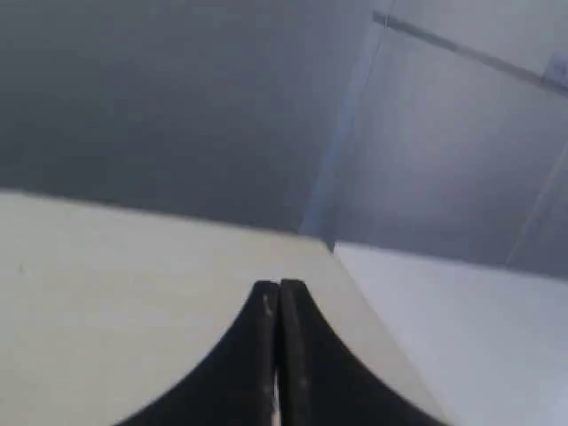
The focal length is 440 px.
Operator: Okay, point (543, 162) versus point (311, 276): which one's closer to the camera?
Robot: Point (311, 276).
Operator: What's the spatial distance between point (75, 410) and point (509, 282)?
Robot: Around 75.8 cm.
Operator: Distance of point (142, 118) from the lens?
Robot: Around 68.8 cm.
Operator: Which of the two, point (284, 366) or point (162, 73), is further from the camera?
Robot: Point (162, 73).
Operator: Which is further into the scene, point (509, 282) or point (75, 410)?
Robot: Point (509, 282).
